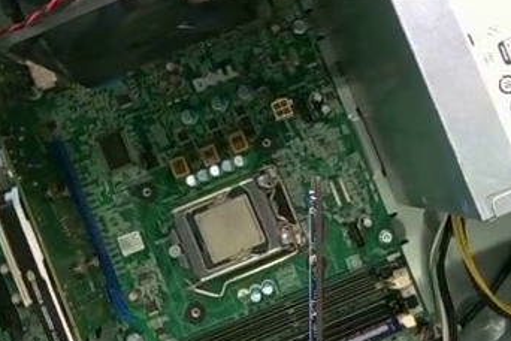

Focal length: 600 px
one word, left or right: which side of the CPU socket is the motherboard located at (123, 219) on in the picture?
left
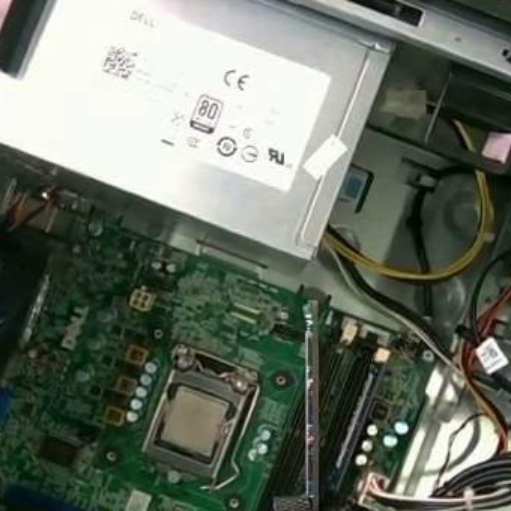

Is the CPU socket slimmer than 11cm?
yep
